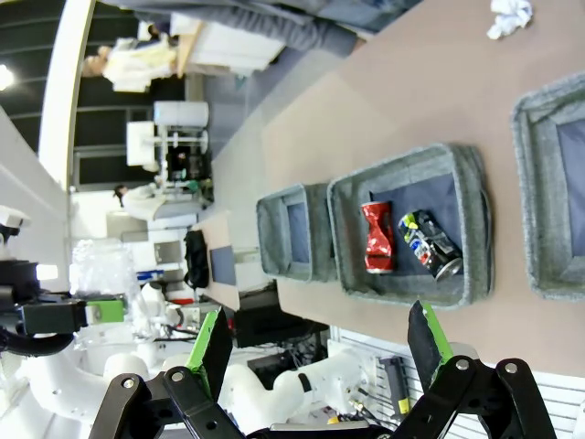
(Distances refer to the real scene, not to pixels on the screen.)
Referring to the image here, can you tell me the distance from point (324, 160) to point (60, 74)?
19.493 ft

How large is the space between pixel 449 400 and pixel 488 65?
0.468 meters

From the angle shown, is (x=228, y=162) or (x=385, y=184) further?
(x=228, y=162)

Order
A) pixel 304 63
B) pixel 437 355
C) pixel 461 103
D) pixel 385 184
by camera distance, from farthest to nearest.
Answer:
pixel 304 63
pixel 385 184
pixel 461 103
pixel 437 355

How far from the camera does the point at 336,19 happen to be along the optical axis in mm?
577

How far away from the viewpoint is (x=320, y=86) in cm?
76.2

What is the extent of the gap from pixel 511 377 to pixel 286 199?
0.868 m

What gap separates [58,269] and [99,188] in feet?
6.155

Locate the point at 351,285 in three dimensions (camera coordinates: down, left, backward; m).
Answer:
(0.109, -0.116, -0.621)

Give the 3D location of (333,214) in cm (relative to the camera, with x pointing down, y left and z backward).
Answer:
(-2.5, -8.0, -62.4)

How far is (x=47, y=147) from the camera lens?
174.71 inches

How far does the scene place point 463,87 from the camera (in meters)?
0.422

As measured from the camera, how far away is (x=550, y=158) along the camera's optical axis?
0.310 m

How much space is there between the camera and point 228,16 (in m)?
0.566

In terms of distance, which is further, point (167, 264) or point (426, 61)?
point (167, 264)

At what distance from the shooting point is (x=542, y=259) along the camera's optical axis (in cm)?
31.2

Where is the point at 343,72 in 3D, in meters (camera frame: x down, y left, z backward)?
(-0.340, -0.116, -0.677)

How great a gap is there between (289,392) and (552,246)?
709 mm

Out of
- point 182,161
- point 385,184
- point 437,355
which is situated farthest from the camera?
point 182,161

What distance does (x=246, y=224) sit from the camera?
3.863 metres

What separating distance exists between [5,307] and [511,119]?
57.1 centimetres

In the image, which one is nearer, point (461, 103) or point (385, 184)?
point (461, 103)

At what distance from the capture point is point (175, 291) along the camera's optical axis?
5691 mm
